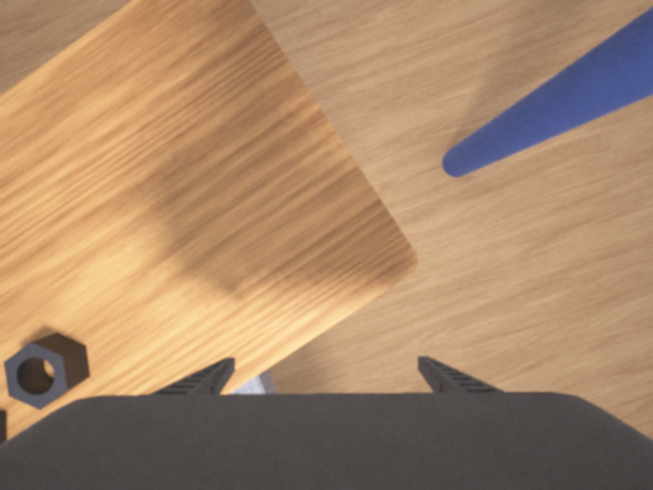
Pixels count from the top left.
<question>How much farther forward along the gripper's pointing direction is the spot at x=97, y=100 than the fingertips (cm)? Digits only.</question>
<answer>6.4</answer>
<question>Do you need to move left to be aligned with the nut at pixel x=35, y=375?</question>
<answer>yes</answer>
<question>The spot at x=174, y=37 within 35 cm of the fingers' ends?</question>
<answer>yes</answer>
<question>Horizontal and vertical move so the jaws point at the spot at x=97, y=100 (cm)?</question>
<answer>left by 15.4 and up by 15.4</answer>
